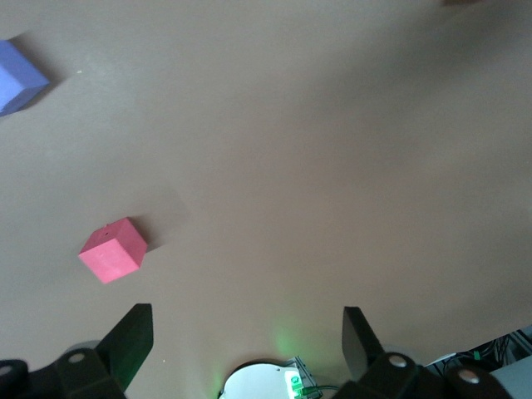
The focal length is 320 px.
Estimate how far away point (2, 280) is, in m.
0.51
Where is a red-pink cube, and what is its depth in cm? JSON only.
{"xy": [113, 250], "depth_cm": 44.7}
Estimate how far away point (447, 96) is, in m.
0.47
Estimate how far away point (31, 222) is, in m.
0.47
